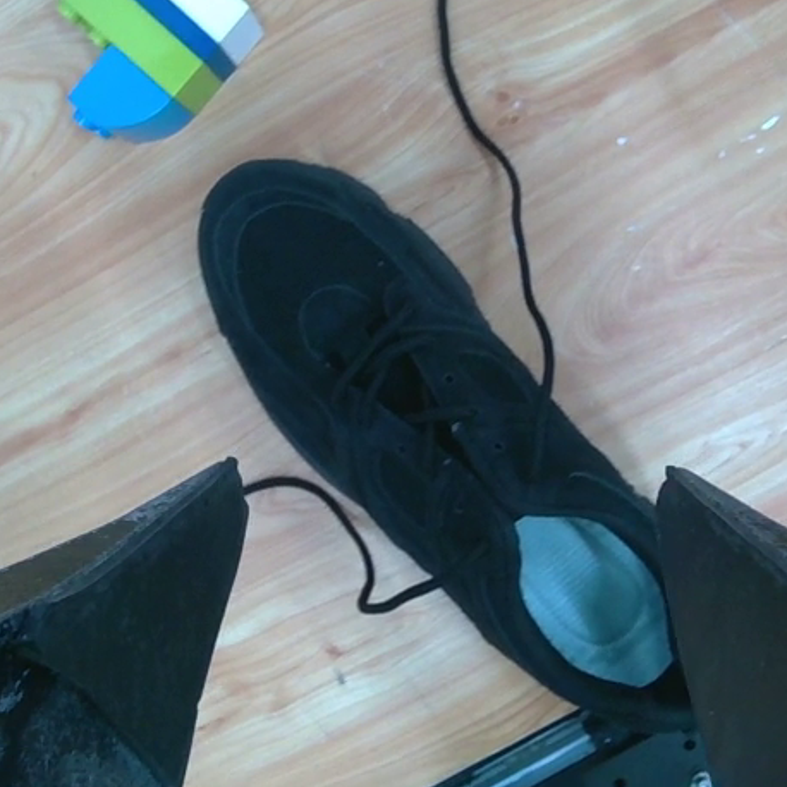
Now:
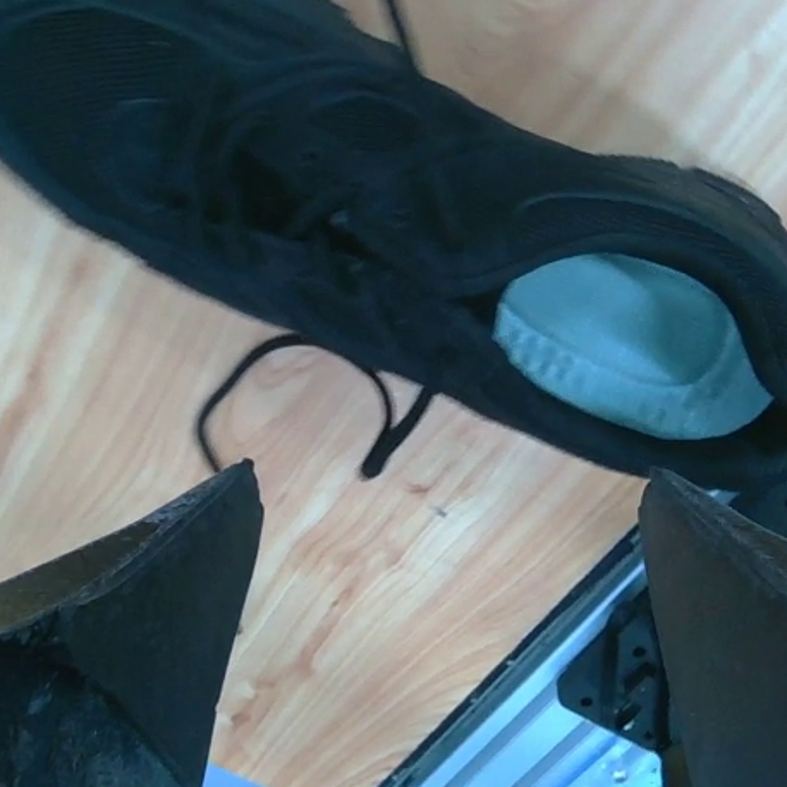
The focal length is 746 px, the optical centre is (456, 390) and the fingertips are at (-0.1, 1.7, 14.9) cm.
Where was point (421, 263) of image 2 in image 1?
[500, 480]
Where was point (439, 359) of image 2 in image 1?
[470, 548]
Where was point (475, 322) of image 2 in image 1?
[513, 533]
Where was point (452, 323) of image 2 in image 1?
[502, 528]
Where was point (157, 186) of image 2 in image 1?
[324, 343]
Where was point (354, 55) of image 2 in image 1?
[488, 329]
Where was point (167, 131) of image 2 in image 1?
[355, 315]
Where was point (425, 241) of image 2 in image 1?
[509, 468]
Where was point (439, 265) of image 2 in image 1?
[512, 487]
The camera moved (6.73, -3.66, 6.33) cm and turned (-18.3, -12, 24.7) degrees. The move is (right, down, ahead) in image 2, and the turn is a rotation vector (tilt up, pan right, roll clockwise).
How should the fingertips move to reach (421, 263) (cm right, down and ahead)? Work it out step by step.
Same point in image 1: (500, 480)
Lens distortion: small
Without the rotation = (500, 480) rotated by (18.3, 12, -24.7) degrees = (643, 181)
Disparity in x = 643 - 421 = 222 px
Pixels from centre = 643 - 456 = 187 px
Depth = (focal length * move right - pixels from centre * move ahead) / disparity = (746 * 6.73 - 187 * 6.33) / 222 = (5020.58 - 1183.71) / 222 = 3836.87 / 222 = 17.3 cm
Right of the camera = (x - centre x) * depth / focal length = (421 - 456) * 17.3 / 746 = -0.8 cm
Down from the camera = (y - centre y) * depth / focal length = (263 - 390) * 17.3 / 746 = -2.9 cm
From the fingertips = (right, down, depth) - fingertips = (-0.8, -2.9, 17.3) - (-0.1, 1.7, 14.9) = (-0.7, -4.6, 2.4) cm
Between the fingers? no
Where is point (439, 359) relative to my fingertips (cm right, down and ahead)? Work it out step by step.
Same point in image 1: (470, 548)
Lens distortion: small
Without the rotation = (470, 548) rotated by (18.3, 12, -24.7) degrees = (640, 260)
Disparity in x = 640 - 439 = 201 px
Pixels from centre = 640 - 456 = 184 px
Depth = (focal length * move right - pixels from centre * move ahead) / disparity = (746 * 6.73 - 184 * 6.33) / 201 = (5020.58 - 1164.72) / 201 = 3855.86 / 201 = 19.2 cm
Right of the camera = (x - centre x) * depth / focal length = (439 - 456) * 19.2 / 746 = -0.4 cm
Down from the camera = (y - centre y) * depth / focal length = (359 - 390) * 19.2 / 746 = -0.8 cm
From the fingertips = (right, down, depth) - fingertips = (-0.4, -0.8, 19.2) - (-0.1, 1.7, 14.9) = (-0.3, -2.5, 4.3) cm
Between the fingers? no
